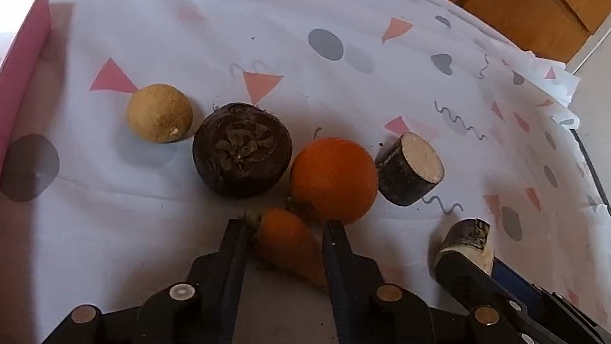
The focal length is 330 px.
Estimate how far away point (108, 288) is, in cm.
9.3
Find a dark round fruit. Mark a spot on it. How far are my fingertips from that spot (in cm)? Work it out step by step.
Where the fingertips would meet: pixel (281, 228), depth ~ 13.1 cm
Dark round fruit: pixel (241, 150), depth ~ 12.8 cm
Forward = object depth - fingertip depth = 12.8 - 13.1 = -0.3 cm
Right of the fingertips ~ -1.6 cm
Down from the fingertips ~ -3.2 cm
Distance = sqrt(forward**2 + right**2 + down**2) = sqrt((-0.3)**2 + (-1.6)**2 + (-3.2)**2) = 3.6 cm
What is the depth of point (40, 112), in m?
0.118
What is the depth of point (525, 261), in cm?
18.6
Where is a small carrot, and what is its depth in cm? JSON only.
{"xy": [291, 244], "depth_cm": 11.6}
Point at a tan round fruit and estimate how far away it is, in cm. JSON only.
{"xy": [160, 112], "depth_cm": 12.6}
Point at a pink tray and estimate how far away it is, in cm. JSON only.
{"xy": [13, 112], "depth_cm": 10.5}
